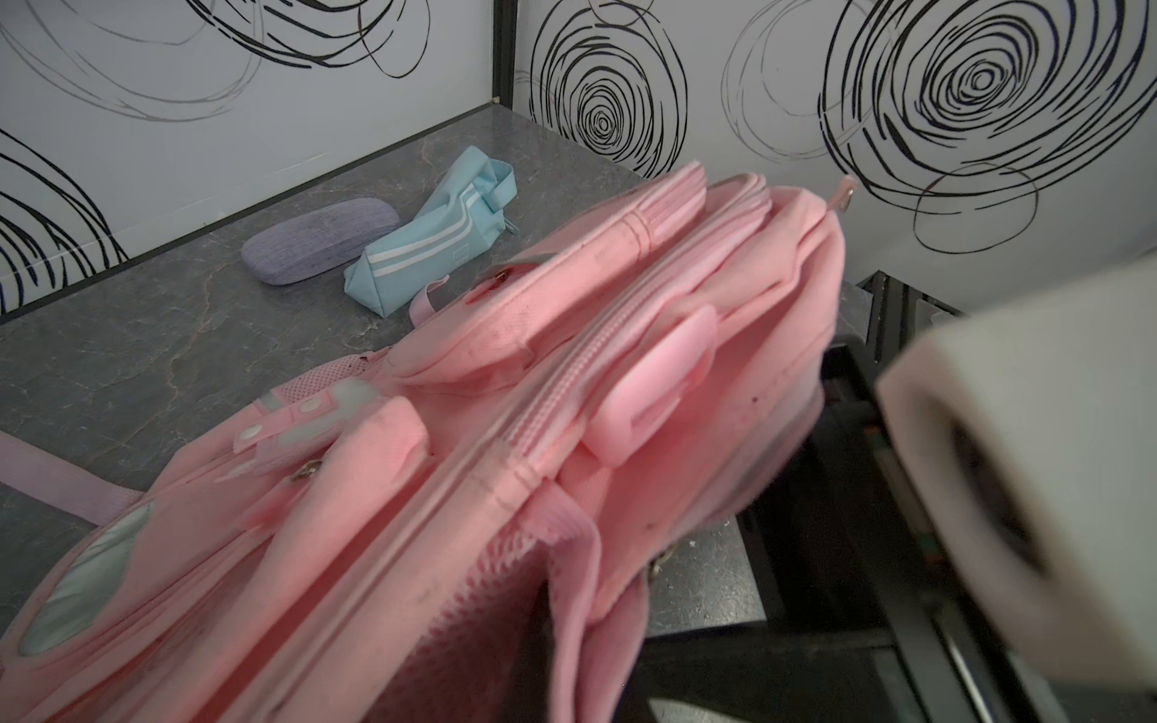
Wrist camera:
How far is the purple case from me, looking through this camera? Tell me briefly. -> From where the picture was taken, the purple case is about 41.2cm away.
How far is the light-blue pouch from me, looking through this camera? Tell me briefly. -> From where the picture was taken, the light-blue pouch is about 44.1cm away.
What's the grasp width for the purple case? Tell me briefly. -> Width-wise, the purple case comes in at 6.2cm.
